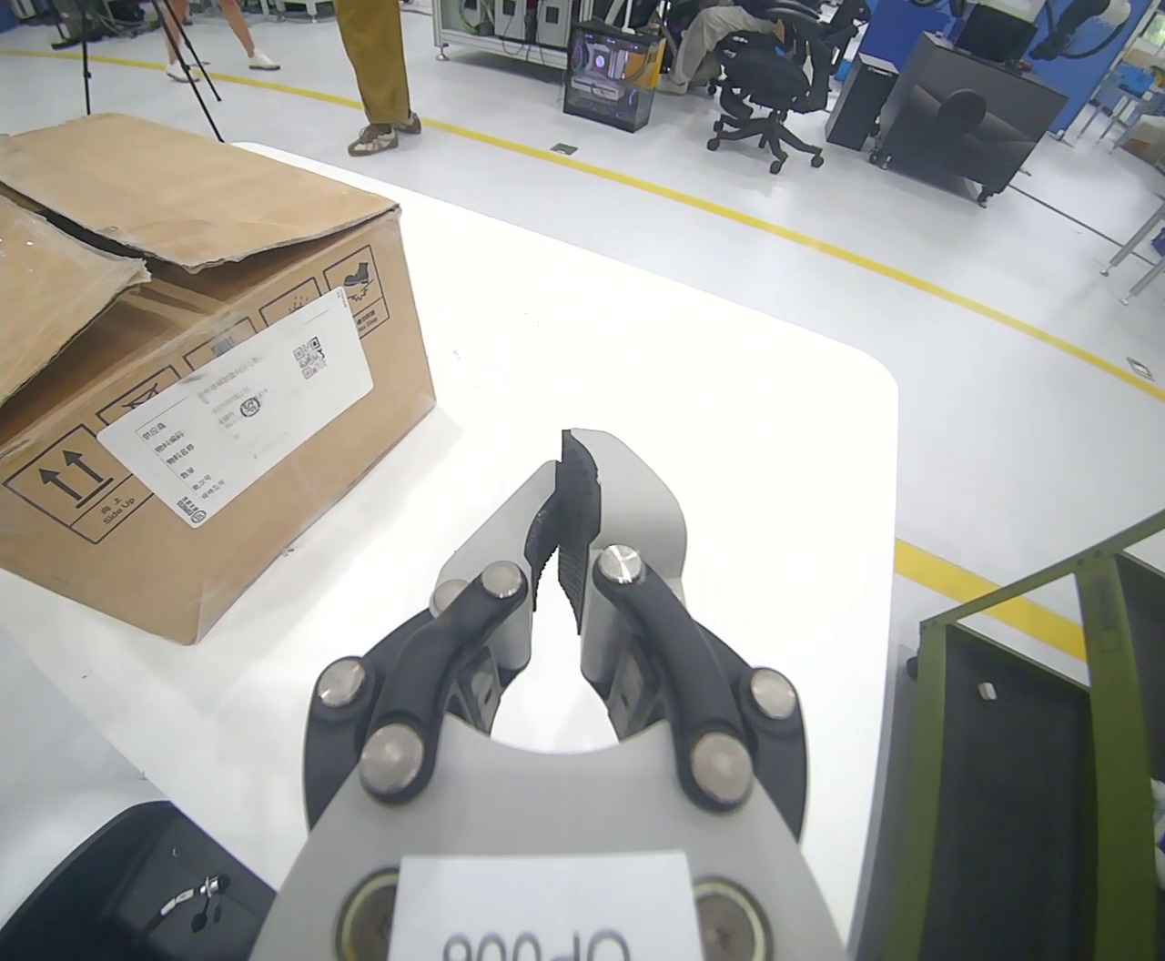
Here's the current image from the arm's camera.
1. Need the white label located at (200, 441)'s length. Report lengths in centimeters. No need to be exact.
13 cm.
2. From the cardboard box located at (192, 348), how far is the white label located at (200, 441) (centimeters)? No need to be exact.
5 cm.
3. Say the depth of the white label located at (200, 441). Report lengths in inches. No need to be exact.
8 in.
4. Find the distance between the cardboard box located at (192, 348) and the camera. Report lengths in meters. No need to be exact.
0.18 m.
